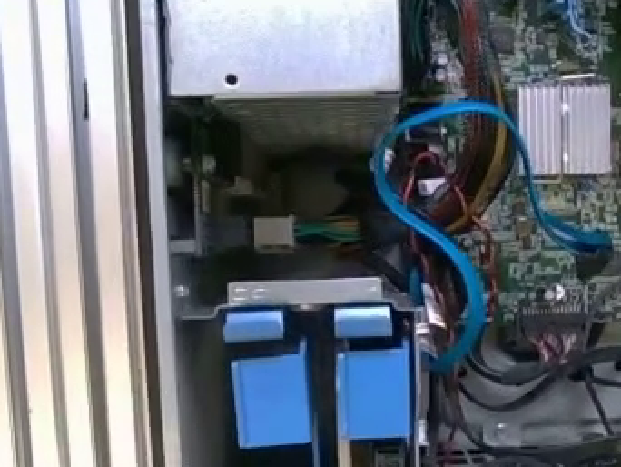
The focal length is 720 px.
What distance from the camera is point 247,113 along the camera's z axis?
224mm

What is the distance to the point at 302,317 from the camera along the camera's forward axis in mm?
216

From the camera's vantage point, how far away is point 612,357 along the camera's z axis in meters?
0.334

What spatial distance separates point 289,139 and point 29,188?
15.6cm

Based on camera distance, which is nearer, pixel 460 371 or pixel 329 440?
pixel 329 440

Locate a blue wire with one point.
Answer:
(449, 249)

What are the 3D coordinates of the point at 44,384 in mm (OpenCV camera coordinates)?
(-131, 75, 363)

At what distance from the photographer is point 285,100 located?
20.8cm

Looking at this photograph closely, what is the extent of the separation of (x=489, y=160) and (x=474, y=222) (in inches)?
0.98

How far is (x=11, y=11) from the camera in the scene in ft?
1.214

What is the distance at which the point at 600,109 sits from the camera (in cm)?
33.1

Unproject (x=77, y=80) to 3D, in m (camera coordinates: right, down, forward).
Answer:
(-0.112, -0.073, 0.369)

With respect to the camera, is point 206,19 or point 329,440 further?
point 329,440

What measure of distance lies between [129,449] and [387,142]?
0.215m

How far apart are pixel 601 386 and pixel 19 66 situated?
1.077 ft

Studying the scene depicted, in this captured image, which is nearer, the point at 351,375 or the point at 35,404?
the point at 351,375

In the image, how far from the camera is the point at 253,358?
0.208m

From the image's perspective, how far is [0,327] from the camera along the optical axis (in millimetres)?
364
